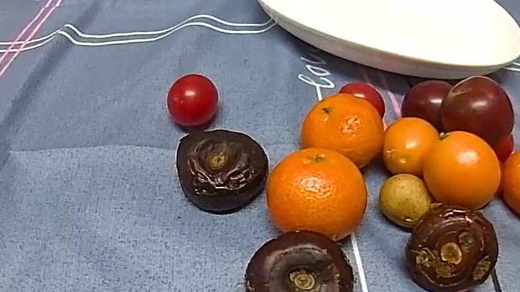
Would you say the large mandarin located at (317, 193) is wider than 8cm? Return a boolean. False
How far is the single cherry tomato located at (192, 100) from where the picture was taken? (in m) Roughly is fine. 0.22m.
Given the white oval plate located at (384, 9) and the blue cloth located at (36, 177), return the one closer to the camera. The blue cloth.
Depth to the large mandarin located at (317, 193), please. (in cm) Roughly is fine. 16cm.
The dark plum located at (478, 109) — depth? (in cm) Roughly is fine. 18cm.
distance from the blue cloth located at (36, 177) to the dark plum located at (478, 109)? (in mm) 244mm.
